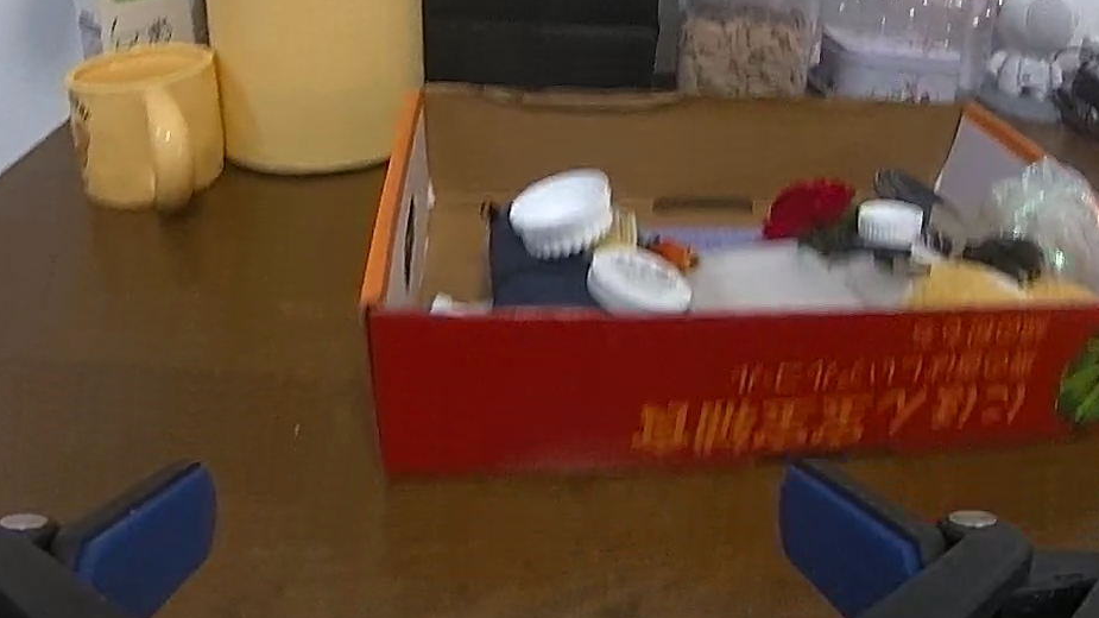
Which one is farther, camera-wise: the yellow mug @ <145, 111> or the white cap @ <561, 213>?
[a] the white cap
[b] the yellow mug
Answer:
[b]
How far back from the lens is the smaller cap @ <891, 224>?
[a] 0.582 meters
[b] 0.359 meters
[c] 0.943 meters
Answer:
[b]
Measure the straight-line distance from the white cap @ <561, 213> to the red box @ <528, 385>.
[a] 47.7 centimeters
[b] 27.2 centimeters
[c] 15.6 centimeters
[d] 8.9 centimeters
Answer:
[d]
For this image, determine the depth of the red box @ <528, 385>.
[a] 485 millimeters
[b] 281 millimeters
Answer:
[b]
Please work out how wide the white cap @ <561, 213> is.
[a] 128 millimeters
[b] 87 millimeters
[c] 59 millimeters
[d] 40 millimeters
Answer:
[d]
